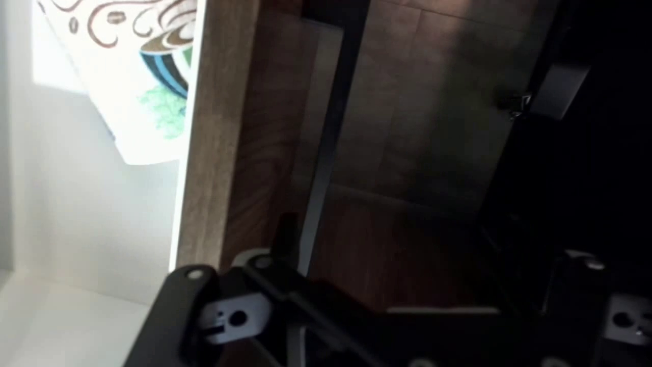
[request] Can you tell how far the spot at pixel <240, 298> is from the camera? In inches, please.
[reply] 4.4 in.
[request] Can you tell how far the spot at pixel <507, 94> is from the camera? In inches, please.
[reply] 35.2 in.
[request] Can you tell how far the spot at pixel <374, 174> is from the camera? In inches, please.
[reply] 39.2 in.
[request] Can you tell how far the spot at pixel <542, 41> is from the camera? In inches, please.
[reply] 33.6 in.
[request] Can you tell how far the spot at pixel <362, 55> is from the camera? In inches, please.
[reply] 36.1 in.
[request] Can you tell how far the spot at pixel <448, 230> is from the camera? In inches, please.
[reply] 37.3 in.
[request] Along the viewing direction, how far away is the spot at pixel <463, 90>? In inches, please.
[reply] 35.6 in.
